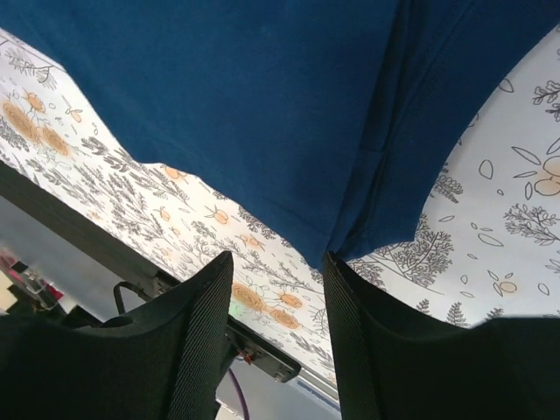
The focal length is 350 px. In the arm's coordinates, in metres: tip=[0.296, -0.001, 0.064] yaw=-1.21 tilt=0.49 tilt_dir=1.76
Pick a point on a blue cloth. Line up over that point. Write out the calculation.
Blue cloth: at (321, 113)
Spot straight below the gripper: (310, 207)
Error right in the image ≈ 0.000 m
Error up in the image ≈ 0.048 m
Image right, in the arm's axes = (cos(yaw), sin(yaw)) = (cos(-1.21), sin(-1.21)) = (0.353, -0.936)
Image up, in the arm's axes = (-sin(yaw), cos(yaw)) = (0.936, 0.353)
Move = error right × image right + error up × image up = 0.000 × (0.353, -0.936) + 0.048 × (0.936, 0.353) = (0.045, 0.017) m
New position = tip + move = (0.296, -0.001) + (0.045, 0.017) = (0.341, 0.016) m
Distance to move = √(0.045² + 0.017²) = 0.048 m
Already lined up (within 0.02 m)? 0.048 ≥ 0.02, so no
